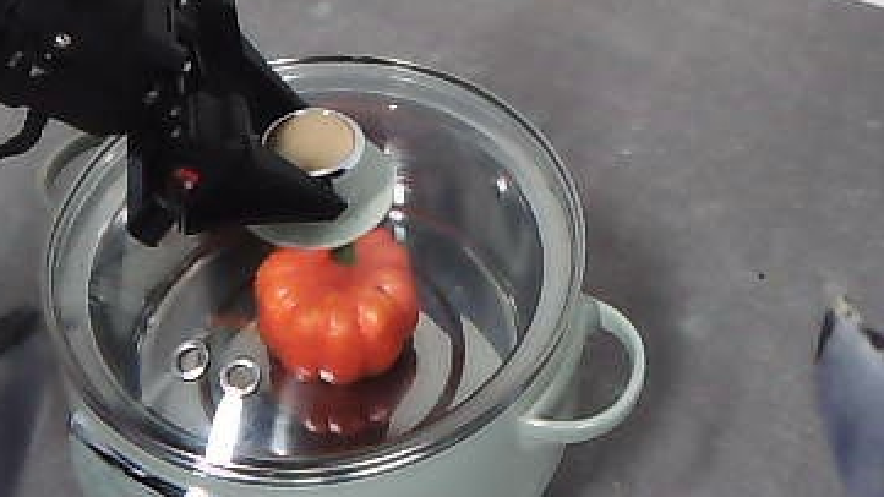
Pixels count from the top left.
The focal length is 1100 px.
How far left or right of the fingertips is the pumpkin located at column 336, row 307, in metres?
left by 0.045

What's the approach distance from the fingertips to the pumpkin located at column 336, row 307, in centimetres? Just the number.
32.6

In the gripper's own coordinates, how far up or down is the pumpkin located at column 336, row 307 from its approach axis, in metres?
down by 0.188

